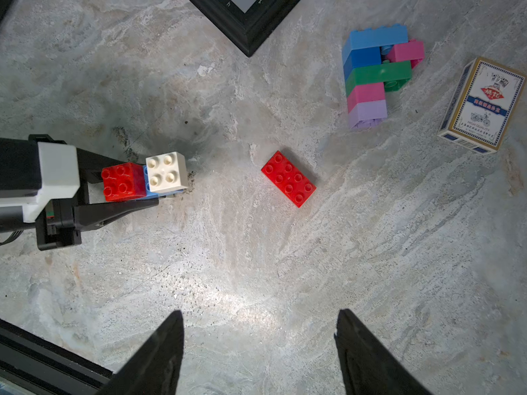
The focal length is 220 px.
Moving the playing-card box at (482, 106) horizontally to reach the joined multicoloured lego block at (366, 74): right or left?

left

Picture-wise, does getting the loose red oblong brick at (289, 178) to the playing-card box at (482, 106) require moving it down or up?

up

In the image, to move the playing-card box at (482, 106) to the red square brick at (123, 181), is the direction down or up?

down

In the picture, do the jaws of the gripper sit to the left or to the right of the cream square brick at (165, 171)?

right

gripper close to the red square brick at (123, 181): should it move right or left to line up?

left

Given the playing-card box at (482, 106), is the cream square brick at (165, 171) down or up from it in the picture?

down

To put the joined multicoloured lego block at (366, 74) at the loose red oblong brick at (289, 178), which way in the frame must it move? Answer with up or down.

down

